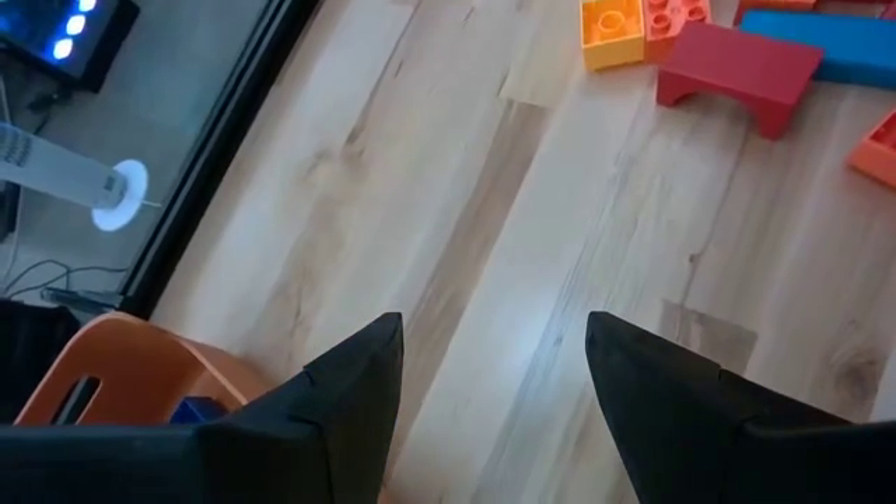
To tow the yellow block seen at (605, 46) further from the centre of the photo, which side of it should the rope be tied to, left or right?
right
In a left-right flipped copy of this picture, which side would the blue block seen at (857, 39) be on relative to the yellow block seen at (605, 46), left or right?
left
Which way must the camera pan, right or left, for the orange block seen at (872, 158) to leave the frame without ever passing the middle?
left
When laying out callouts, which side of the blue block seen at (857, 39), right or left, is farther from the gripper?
right
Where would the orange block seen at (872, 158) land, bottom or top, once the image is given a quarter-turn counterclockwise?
top
